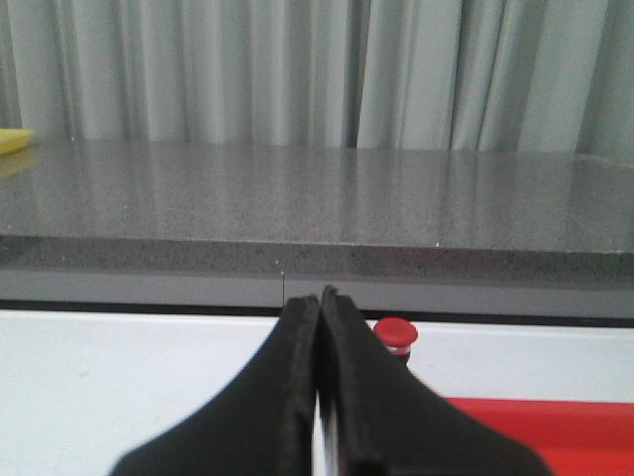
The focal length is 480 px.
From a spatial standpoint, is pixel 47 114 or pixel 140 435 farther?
pixel 47 114

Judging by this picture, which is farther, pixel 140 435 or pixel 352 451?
pixel 140 435

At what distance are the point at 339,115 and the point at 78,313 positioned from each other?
73.4 cm

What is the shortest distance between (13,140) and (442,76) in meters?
0.922

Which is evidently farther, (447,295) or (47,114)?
(47,114)

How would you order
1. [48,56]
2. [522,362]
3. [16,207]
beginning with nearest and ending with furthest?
[522,362] → [16,207] → [48,56]

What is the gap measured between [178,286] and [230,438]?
54.4 centimetres

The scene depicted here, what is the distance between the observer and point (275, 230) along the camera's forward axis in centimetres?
59.4

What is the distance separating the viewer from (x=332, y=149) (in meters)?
1.133

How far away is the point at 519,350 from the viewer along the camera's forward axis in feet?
1.743

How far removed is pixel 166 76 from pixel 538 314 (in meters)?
0.911

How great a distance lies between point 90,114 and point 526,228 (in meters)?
0.966

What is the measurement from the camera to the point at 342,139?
3.780 ft

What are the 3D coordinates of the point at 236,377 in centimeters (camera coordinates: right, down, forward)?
(-1.4, 2.7, 8.2)

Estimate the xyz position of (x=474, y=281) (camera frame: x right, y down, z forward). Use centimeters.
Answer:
(18.1, 7.5, 56.3)

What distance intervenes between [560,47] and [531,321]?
2.567ft

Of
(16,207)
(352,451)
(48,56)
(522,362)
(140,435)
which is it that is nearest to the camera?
(352,451)

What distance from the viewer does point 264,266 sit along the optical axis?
1.855 feet

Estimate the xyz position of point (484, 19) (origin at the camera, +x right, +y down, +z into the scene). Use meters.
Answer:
(0.358, -0.421, 1.050)

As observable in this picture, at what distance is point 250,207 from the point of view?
679 millimetres

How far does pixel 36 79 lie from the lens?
1.098 meters

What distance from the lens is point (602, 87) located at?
115.2cm

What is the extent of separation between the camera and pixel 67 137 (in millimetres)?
1175
